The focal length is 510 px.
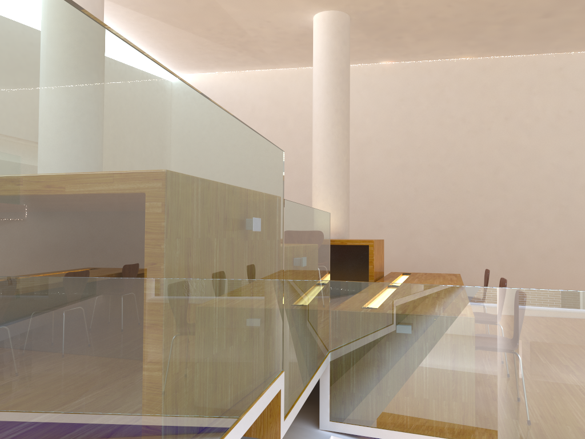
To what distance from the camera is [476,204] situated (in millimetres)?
6809

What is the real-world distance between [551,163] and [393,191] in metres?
2.03

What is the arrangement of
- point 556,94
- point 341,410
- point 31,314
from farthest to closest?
point 556,94
point 341,410
point 31,314

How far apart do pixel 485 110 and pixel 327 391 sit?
5275 millimetres

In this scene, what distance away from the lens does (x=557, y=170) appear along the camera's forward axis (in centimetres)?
654

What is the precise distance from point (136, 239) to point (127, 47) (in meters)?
0.29

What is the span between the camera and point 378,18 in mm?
5852

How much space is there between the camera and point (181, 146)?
960mm

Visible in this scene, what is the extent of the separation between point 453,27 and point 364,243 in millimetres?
3095

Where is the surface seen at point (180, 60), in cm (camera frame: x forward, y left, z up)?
(751, 166, 235)

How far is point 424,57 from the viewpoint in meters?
6.95

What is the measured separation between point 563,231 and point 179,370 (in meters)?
6.65

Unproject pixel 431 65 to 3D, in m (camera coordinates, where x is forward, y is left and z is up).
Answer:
(7.04, -1.92, 2.14)

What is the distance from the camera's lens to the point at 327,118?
18.5 ft

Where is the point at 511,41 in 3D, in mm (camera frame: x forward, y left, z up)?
(6302, -2718, 2214)

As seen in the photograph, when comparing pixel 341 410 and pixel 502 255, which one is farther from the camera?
pixel 502 255

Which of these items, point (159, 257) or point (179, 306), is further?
point (179, 306)

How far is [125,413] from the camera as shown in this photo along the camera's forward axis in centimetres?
76

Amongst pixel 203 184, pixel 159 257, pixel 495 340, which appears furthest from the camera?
pixel 495 340

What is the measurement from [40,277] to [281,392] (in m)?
1.27

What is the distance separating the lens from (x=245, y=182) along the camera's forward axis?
135 centimetres

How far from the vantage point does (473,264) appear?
22.3 ft
